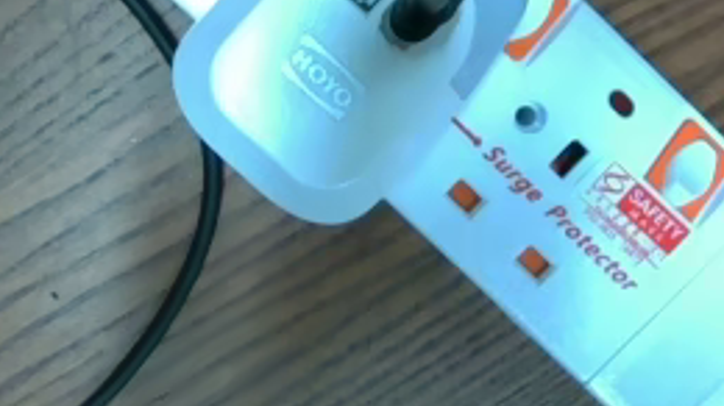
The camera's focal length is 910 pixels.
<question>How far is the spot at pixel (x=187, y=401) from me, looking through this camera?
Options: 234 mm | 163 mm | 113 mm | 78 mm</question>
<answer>234 mm</answer>
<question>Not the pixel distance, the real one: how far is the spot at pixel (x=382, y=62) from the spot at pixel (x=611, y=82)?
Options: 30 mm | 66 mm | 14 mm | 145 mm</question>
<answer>66 mm</answer>
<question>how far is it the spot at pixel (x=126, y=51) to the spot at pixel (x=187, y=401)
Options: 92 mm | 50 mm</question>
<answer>92 mm</answer>
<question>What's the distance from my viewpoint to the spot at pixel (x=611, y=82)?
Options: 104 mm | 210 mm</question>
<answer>210 mm</answer>
